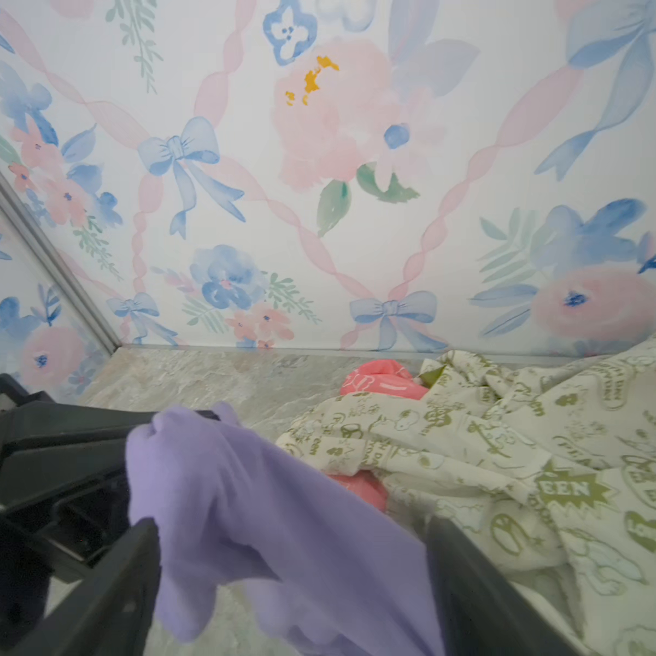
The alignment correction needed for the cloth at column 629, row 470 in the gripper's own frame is 0.272 metres right and 0.140 metres down.
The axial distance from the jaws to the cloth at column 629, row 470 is 0.150 metres.
